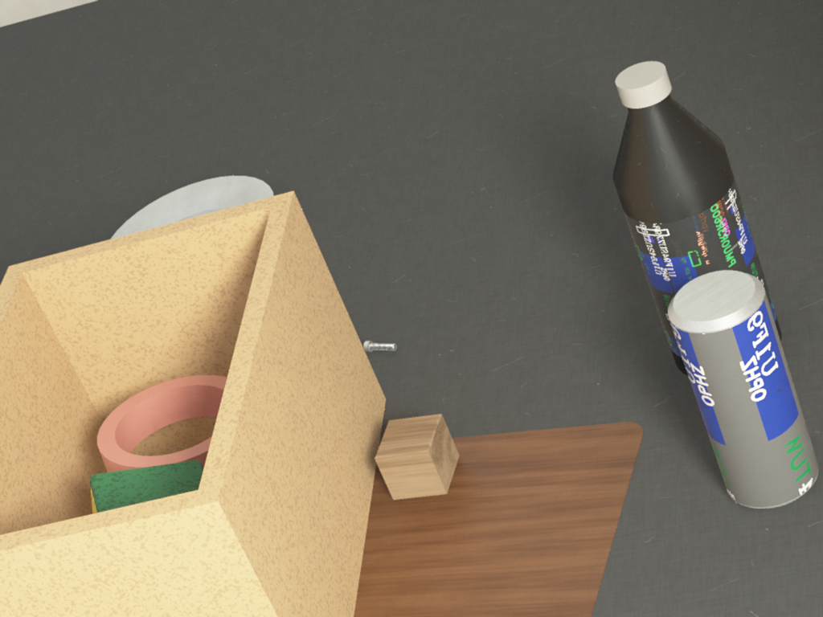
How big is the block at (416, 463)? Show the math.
Actual size ≈ 4.9 cm
Opposite edges: (411, 418), (421, 496)
Size in pixels = √((421 - 411)² + (496 - 418)²) = 79 px
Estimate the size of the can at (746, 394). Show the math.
Actual size ≈ 13.9 cm
Opposite edges: (707, 274), (783, 504)
Size in pixels = √((783 - 707)² + (504 - 274)²) = 242 px
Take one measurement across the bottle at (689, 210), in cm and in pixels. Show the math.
Actual size ≈ 6.7 cm
Opposite edges: (630, 231), (739, 194)
Size in pixels = √((739 - 630)² + (231 - 194)²) = 115 px
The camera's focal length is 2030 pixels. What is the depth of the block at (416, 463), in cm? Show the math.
Distance from the camera = focal length × actual size / size in pixels = 2030 × 4.9 / 79 = 125.9 cm
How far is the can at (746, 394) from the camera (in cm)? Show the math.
Distance from the camera = focal length × actual size / size in pixels = 2030 × 13.9 / 242 = 116.6 cm
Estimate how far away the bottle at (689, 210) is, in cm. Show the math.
Distance from the camera = focal length × actual size / size in pixels = 2030 × 6.7 / 115 = 118.3 cm
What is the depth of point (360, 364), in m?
1.317
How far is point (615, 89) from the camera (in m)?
1.598
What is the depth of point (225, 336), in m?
1.319
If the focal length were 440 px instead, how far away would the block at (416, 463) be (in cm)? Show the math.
Distance from the camera = focal length × actual size / size in pixels = 440 × 4.9 / 79 = 27.3 cm
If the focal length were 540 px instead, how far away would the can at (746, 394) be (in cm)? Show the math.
Distance from the camera = focal length × actual size / size in pixels = 540 × 13.9 / 242 = 31.0 cm
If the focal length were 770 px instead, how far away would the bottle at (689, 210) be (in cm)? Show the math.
Distance from the camera = focal length × actual size / size in pixels = 770 × 6.7 / 115 = 44.9 cm
